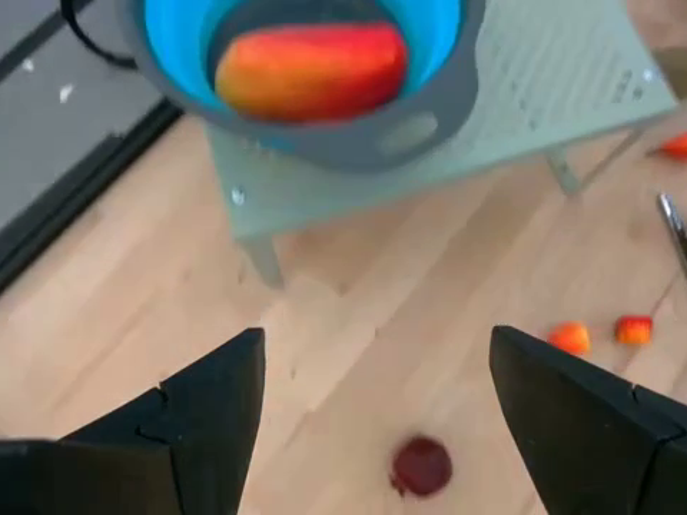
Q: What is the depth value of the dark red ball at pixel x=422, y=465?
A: 36.9 cm.
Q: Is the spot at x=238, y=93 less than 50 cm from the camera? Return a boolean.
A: True
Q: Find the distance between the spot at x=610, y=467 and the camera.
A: 6.8 cm.
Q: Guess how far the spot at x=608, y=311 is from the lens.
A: 44.9 cm.
